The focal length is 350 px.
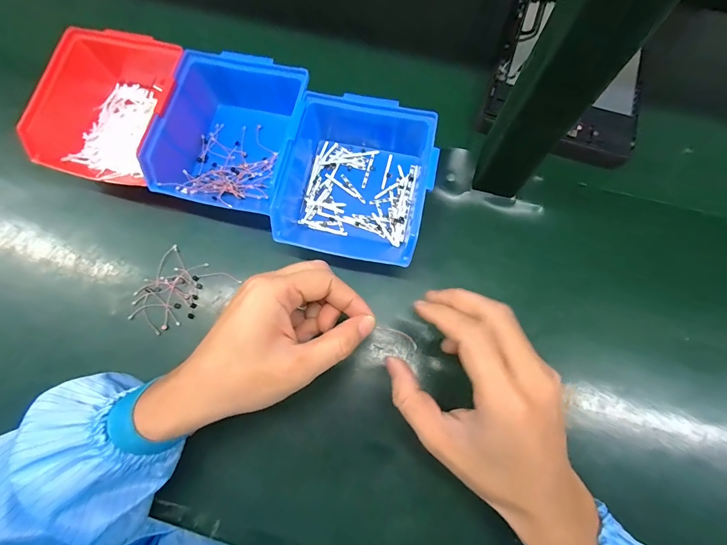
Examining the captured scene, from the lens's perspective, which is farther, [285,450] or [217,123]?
[217,123]

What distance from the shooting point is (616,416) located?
305 millimetres

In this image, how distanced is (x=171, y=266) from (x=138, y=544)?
0.325m

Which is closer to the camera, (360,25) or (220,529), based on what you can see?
(220,529)

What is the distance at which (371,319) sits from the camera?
0.247m

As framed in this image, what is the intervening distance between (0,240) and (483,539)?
51.8cm

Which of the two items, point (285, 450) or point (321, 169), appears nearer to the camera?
point (285, 450)

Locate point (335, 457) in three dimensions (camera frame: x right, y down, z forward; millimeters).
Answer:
(-24, 158, 303)

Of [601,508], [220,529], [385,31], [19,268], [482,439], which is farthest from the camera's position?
[385,31]

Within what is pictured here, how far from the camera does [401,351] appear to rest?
31.8cm

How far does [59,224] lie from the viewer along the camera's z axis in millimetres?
357

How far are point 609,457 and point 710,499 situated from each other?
82mm

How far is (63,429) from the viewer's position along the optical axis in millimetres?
217

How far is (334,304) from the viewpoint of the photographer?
0.807 feet

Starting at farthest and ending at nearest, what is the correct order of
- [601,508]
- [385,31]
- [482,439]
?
[385,31], [601,508], [482,439]

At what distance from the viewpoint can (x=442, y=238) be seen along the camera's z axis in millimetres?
349

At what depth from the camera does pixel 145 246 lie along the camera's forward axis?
34.8cm

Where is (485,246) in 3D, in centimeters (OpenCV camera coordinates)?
(11.9, -2.5, 34.5)

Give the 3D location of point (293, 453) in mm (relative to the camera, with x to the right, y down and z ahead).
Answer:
(-61, 156, 307)

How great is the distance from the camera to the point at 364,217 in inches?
13.77

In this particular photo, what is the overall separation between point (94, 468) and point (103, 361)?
0.444 feet

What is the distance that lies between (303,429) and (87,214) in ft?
0.997

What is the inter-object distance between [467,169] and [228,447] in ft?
1.120
